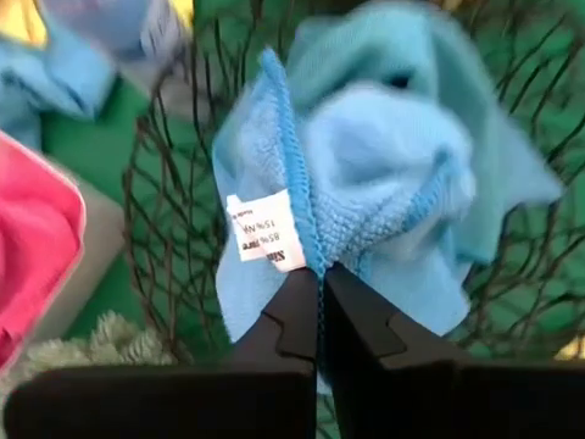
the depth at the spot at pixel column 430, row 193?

101 millimeters.

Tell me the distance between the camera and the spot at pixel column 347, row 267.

102 millimeters.

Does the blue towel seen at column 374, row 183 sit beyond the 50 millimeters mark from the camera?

Yes.

